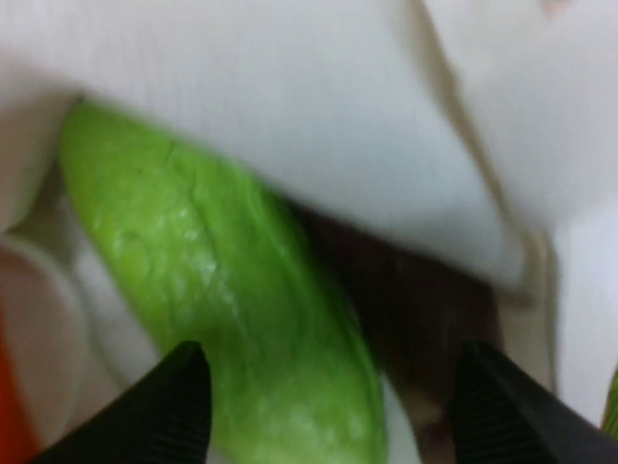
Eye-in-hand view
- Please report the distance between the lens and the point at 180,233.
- roughly 12.5 centimeters
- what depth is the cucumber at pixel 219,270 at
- roughly 12.4 centimeters
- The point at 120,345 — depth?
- roughly 15.8 centimeters
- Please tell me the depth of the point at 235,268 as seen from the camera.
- roughly 12.5 centimeters
